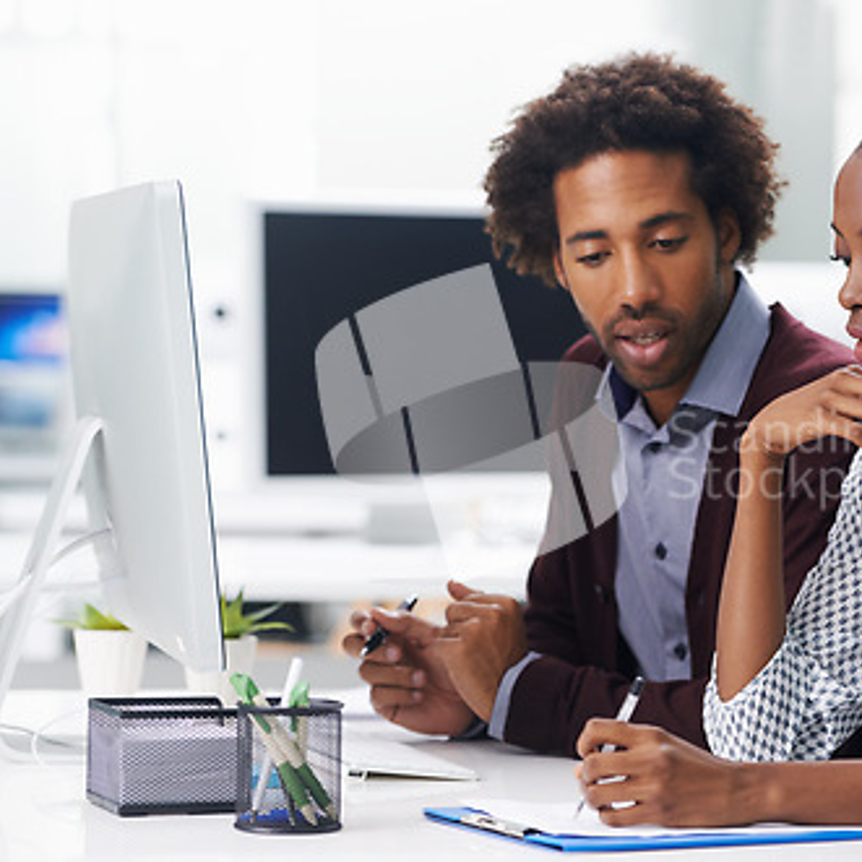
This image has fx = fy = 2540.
check: width of the mesh pen cup < 0.03 meters? Reply YES or NO. NO
The black desk organizer — how wide is it in reality, in m? Approx. 0.11 meters
Measure the straight-line distance from the black desk organizer located at (162, 756) to the mesh pen cup located at (287, 766). Report lengths in m. Approx. 0.13 meters
Can you estimate how far the clipboard located at (665, 839) is from the computer monitor located at (131, 438), in m? Approx. 0.56 meters
